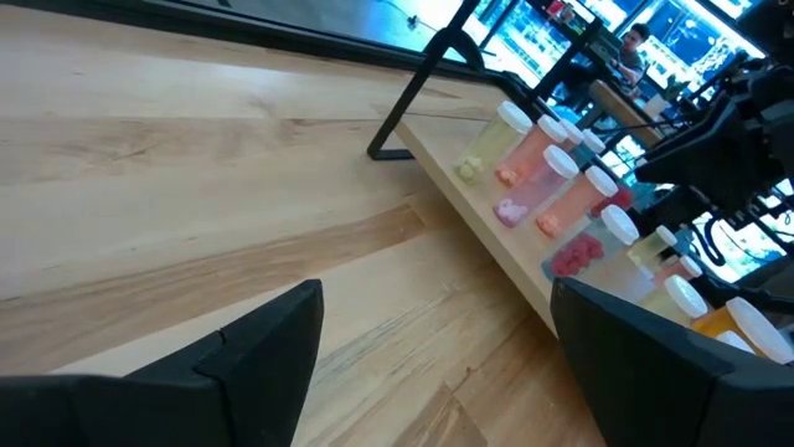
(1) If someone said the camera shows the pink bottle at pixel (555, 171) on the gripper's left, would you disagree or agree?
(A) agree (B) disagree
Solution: B
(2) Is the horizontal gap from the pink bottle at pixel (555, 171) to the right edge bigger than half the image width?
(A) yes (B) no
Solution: B
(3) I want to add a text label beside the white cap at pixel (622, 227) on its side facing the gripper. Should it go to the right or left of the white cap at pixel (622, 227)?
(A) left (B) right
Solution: A
